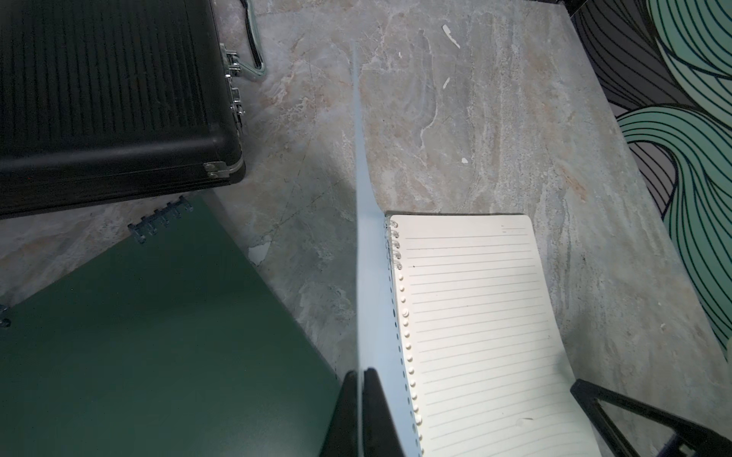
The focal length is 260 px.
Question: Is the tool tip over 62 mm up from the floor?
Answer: Yes.

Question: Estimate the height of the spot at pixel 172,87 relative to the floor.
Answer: 59 mm.

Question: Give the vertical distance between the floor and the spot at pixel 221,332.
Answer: 0 mm.

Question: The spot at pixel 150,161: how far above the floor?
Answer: 52 mm.

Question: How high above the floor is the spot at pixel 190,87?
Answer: 60 mm.

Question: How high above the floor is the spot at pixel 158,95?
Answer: 58 mm.

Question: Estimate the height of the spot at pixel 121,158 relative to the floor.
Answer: 55 mm.

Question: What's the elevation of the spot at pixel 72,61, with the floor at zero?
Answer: 58 mm.

